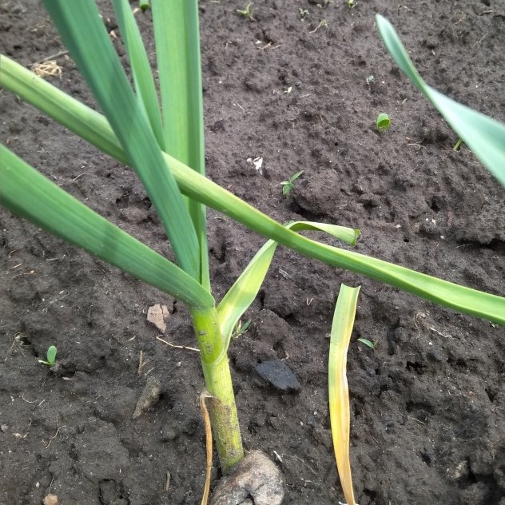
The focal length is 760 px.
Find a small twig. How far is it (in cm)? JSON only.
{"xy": [176, 346], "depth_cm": 56.2}
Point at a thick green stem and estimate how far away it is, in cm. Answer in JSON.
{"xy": [219, 387], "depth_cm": 45.1}
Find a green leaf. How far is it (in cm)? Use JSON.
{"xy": [260, 271], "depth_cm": 47.6}
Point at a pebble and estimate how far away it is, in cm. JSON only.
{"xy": [279, 375], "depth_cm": 53.9}
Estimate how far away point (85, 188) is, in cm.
67.8
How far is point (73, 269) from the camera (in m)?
0.604
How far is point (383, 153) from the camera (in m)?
0.696
